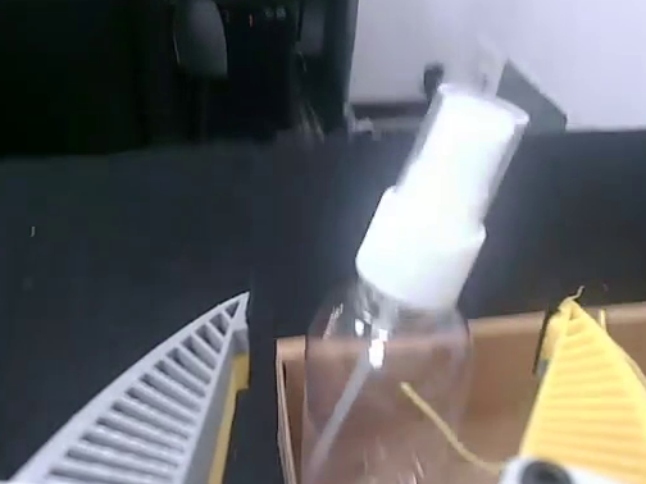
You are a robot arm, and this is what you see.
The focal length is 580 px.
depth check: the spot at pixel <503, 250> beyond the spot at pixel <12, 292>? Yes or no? Yes.
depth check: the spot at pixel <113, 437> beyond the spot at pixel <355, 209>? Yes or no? No.
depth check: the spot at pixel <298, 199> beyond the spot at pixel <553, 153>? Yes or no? No.
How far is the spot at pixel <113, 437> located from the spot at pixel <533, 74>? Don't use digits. Fifty-five inches.
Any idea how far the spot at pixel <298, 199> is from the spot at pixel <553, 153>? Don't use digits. Seven inches.
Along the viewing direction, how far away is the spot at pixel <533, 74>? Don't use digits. Fifty-two inches.
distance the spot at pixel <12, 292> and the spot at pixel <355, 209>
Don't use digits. Seven inches.
